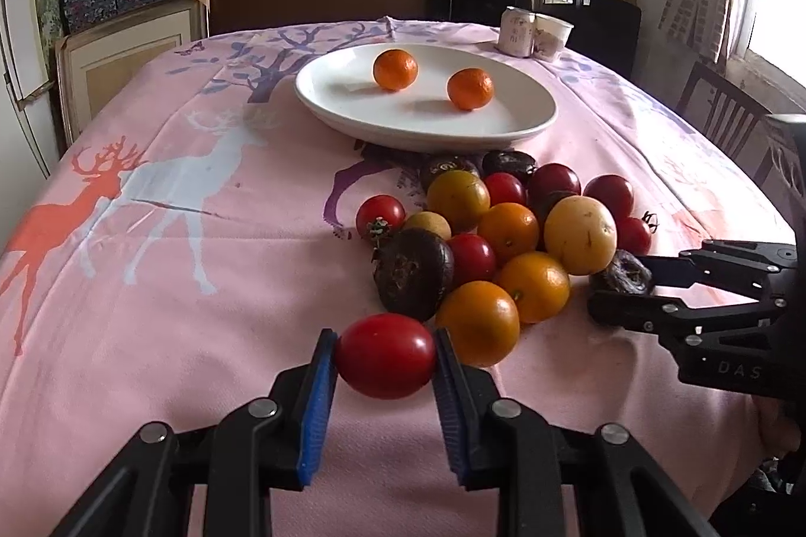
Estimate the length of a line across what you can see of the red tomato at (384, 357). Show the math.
Real size ≈ 2.7 cm
Opposite edges: (384, 313), (384, 399)
Apparent size = 399 - 313 = 86 px
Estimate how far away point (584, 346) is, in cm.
16.3
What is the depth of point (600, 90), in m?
0.47
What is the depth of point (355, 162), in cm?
27.2
